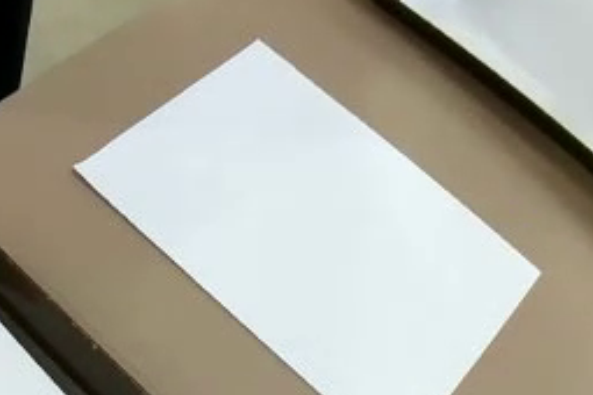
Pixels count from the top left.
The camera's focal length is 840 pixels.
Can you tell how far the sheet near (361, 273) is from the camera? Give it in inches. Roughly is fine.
Approx. 23 in.

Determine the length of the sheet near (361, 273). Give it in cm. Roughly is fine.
Approx. 30 cm.

